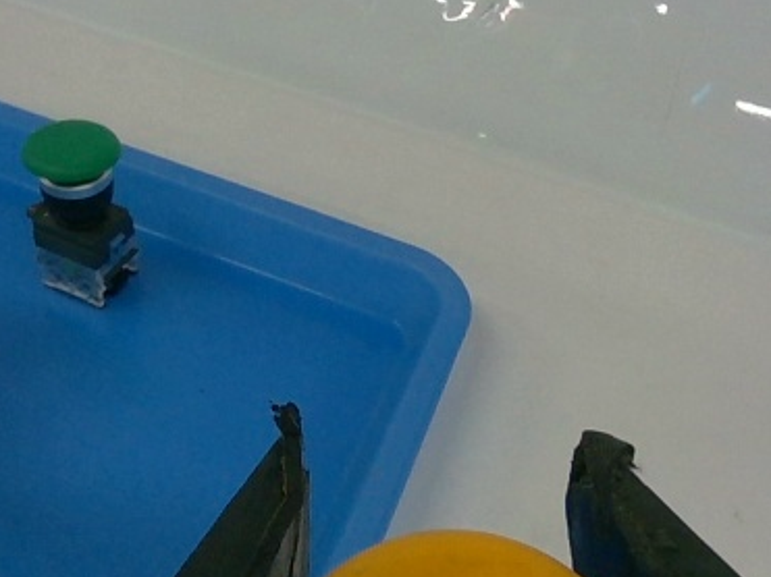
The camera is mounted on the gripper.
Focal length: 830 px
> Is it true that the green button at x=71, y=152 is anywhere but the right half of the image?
yes
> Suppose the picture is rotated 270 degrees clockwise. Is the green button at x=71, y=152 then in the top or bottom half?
bottom
